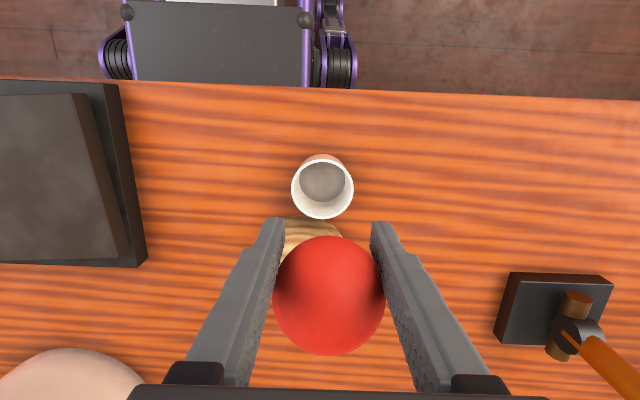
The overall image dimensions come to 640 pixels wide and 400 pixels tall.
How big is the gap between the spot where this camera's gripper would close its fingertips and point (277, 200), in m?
0.23

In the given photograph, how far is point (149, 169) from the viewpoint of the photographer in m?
0.37

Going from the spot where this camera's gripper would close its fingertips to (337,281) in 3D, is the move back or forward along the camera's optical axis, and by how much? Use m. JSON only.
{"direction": "back", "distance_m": 0.048}

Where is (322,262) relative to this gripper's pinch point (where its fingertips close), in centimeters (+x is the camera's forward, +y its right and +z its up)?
(-4.3, -0.3, -0.8)

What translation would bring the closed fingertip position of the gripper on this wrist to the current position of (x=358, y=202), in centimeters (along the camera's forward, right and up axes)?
(21.6, 4.7, 1.5)

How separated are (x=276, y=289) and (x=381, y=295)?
0.05 meters

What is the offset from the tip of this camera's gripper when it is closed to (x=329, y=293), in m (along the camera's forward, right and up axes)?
(-0.050, -0.001, -0.019)

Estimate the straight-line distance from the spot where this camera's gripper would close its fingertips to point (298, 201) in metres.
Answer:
0.17

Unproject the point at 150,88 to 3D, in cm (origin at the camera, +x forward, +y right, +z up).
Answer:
(33.9, -19.8, 13.0)

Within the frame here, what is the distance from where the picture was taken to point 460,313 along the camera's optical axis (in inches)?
17.35

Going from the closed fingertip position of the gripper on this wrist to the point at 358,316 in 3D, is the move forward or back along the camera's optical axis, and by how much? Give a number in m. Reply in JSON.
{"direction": "back", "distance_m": 0.049}

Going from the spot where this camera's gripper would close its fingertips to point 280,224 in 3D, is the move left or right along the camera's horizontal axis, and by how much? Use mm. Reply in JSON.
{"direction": "left", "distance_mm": 25}

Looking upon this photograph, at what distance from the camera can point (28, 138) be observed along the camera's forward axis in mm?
307

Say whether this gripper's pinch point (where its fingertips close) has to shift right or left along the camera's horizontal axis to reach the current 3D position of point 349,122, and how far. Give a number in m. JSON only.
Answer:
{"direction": "right", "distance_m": 0.031}

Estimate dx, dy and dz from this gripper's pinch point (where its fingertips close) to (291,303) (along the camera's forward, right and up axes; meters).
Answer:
(-0.046, -0.016, -0.025)

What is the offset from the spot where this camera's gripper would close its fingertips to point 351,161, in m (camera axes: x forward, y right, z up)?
(0.199, 0.035, 0.067)

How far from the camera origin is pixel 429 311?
0.09 m

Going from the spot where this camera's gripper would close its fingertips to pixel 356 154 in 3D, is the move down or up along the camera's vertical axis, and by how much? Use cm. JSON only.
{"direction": "up", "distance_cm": 7.6}

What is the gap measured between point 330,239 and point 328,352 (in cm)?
4.8

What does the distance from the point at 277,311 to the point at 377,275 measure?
0.156 ft
